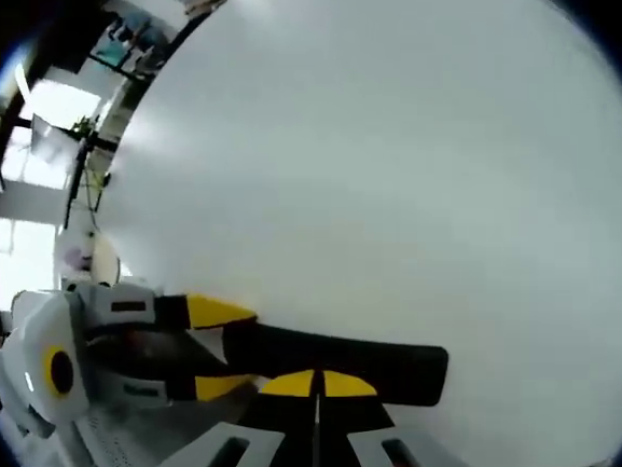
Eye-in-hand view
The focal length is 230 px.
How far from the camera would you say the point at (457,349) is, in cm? Around 10.1 centimeters
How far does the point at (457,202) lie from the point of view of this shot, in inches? Around 4.6 inches
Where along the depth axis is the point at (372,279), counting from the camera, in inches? Around 5.1 inches
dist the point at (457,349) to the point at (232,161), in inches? Around 9.0 inches
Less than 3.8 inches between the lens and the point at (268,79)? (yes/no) No
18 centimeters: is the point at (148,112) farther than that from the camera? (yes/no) Yes
